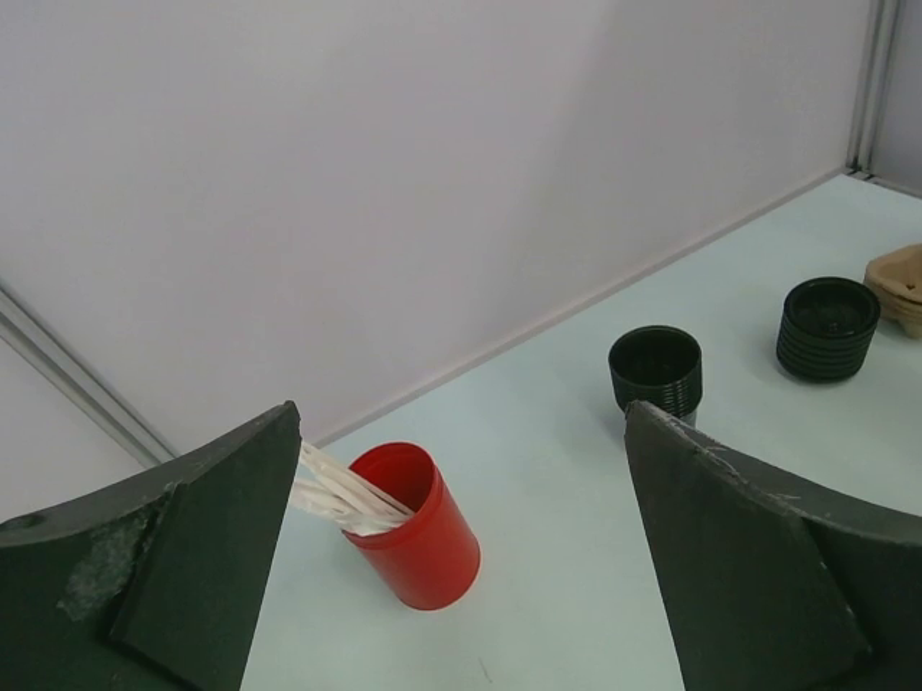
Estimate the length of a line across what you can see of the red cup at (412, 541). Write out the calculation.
Physical size ~ 18.1 cm
Edge pixels: (364, 453), (447, 605)
Size in the image = sqrt((447 - 364)**2 + (605 - 453)**2) = 173 px
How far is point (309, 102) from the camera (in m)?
0.600
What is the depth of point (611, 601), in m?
0.546
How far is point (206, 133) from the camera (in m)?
0.579
